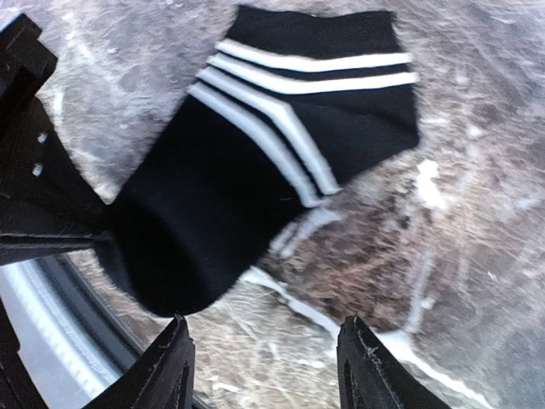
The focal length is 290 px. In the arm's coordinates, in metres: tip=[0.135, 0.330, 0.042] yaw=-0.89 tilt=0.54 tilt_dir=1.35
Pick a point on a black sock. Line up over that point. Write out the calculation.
Black sock: at (255, 169)
Spot straight below the gripper: (291, 317)
Offset right in the image ≈ -0.014 m
Offset up in the image ≈ 0.065 m
Image right, in the arm's axes = (cos(yaw), sin(yaw)) = (cos(-0.89), sin(-0.89)) = (0.629, -0.777)
Image up, in the arm's axes = (-sin(yaw), cos(yaw)) = (0.777, 0.629)
Move = offset right × image right + offset up × image up = -0.014 × (0.629, -0.777) + 0.065 × (0.777, 0.629) = (0.042, 0.052) m
New position = tip + move = (0.135, 0.330) + (0.042, 0.052) = (0.177, 0.382) m
Distance to move = √(0.042² + 0.052²) = 0.067 m
Already lined up (within 0.02 m)? 0.067 ≥ 0.02, so no
